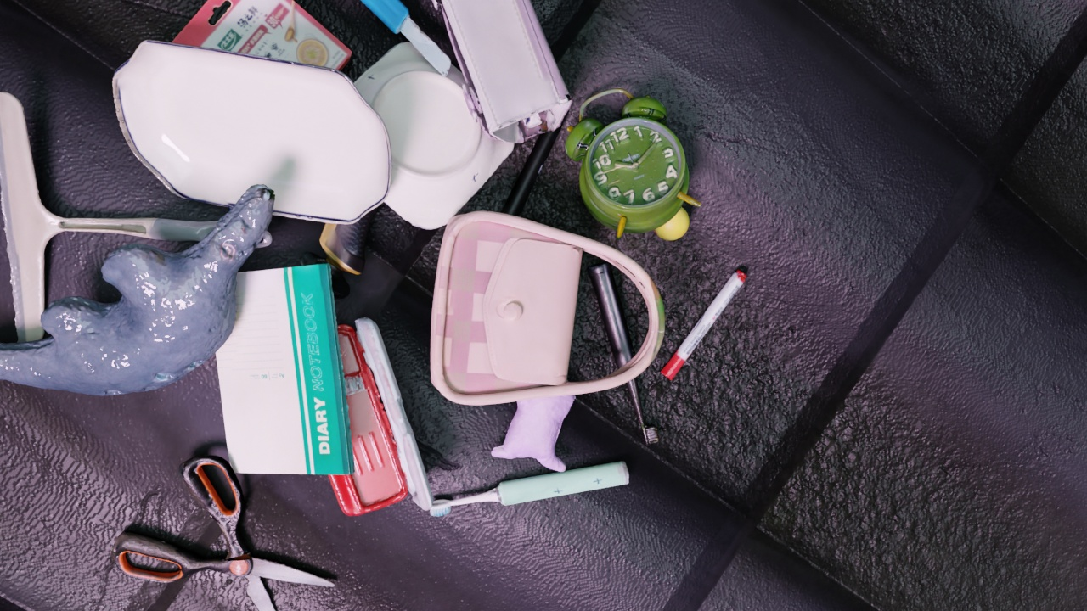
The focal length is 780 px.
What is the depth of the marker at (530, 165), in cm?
83.2
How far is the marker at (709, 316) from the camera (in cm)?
87.7
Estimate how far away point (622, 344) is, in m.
0.848
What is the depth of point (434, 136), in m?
0.769
